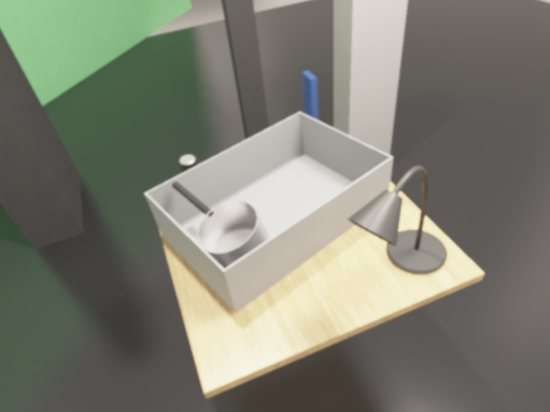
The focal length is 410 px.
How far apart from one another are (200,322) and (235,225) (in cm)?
28.7

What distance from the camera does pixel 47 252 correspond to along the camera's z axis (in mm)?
2444

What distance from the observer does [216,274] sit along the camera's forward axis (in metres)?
0.986

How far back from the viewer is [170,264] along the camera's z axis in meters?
1.183

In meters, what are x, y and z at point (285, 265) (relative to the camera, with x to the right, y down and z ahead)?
(0.029, 0.157, 1.078)

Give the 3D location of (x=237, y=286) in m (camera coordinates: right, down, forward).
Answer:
(-0.091, 0.196, 0.982)

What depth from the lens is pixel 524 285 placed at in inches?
76.44

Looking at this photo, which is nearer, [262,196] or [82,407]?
[262,196]

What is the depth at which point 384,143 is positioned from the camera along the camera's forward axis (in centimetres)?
251.8

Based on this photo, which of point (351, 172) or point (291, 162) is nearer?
point (351, 172)

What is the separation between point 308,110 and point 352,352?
64.01 inches

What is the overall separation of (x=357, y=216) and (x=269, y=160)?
683 mm

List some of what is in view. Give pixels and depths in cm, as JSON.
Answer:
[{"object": "pot", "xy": [227, 228], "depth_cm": 116.2}]

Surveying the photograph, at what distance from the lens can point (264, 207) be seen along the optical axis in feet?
4.347

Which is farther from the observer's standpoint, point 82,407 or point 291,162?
point 82,407

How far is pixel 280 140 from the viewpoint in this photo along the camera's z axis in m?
1.421

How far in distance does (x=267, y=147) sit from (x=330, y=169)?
0.237m

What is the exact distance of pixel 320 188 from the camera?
1366 millimetres
